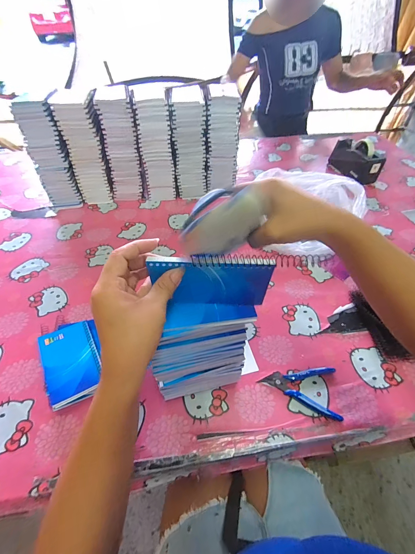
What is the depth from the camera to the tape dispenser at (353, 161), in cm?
97.9
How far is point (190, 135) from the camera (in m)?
0.77
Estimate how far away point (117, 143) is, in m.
0.76
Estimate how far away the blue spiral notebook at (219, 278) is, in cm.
29.3
